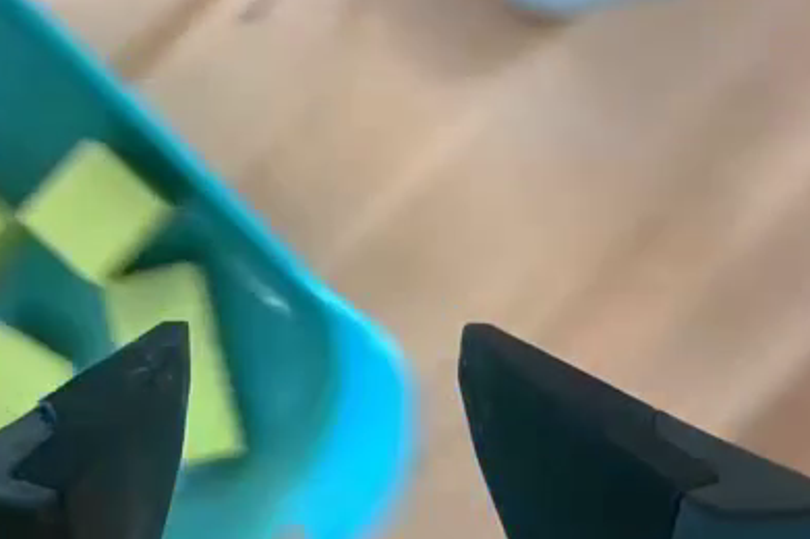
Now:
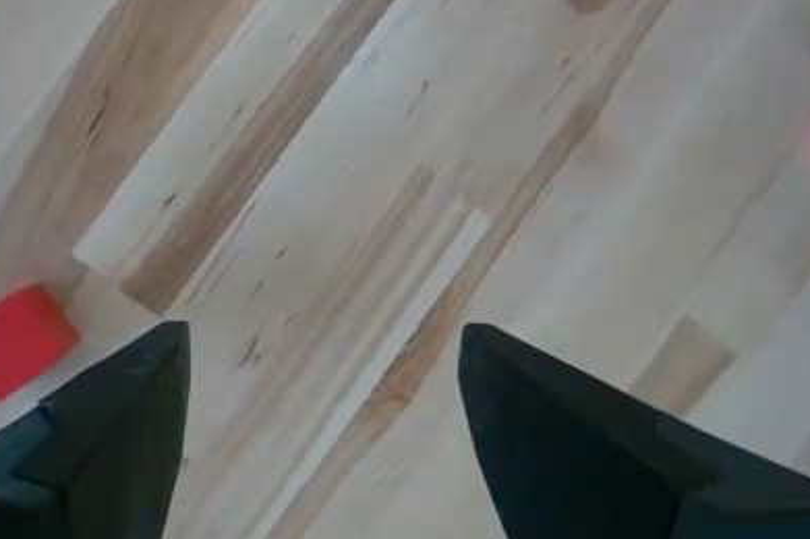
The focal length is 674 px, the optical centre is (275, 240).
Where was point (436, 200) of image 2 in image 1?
out of view
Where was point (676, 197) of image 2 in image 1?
out of view
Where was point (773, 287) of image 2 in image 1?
out of view
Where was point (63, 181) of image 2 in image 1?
out of view
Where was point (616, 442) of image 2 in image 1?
on the gripper
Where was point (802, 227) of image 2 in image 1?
out of view
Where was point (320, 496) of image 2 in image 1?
out of view
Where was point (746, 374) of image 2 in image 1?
out of view
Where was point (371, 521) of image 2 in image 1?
out of view
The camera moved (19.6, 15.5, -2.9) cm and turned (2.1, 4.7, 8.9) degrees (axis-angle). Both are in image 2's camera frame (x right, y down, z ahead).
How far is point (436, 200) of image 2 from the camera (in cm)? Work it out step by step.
Same point in image 1: out of view, so can't triangulate
Depth ≈ 27.5 cm
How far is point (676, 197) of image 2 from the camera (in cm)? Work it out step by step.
Same point in image 1: out of view, so can't triangulate
Depth ≈ 28.5 cm
